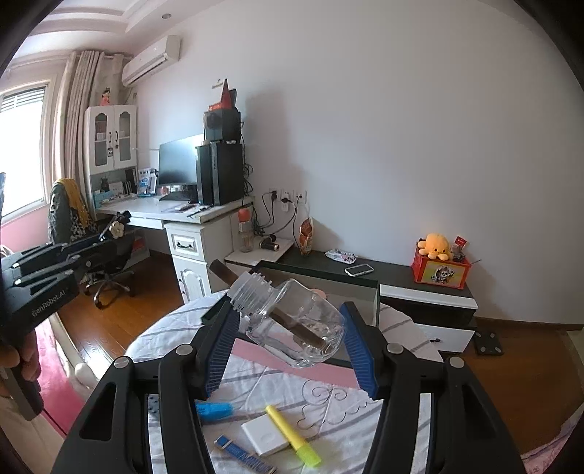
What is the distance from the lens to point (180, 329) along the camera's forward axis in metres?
0.375

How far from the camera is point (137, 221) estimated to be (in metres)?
1.250

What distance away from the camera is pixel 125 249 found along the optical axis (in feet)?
4.919

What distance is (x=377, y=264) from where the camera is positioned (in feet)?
4.215

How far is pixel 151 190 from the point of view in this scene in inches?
70.35

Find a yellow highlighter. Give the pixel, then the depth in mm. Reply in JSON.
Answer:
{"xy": [292, 434], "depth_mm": 197}

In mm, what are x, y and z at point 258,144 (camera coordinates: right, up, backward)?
(-191, 687, -1348)

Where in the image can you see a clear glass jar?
[303,328]

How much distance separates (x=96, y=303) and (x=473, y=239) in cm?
282.2

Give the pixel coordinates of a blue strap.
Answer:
(241, 454)

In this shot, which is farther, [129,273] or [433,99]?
[129,273]

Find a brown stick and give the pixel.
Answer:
[223, 272]

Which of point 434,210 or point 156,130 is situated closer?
point 434,210

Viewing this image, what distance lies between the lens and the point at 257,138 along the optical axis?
4.371 feet

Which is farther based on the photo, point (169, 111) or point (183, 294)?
point (169, 111)

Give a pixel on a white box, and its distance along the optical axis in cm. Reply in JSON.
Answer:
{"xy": [265, 436], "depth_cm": 19.5}

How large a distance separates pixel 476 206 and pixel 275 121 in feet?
4.418

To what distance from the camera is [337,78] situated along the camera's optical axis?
3.345ft

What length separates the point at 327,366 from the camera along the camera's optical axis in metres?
0.274

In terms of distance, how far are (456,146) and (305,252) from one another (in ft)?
3.778

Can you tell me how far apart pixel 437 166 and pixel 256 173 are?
3.736ft

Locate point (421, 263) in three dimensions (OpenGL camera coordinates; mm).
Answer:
(711, -73, -1042)
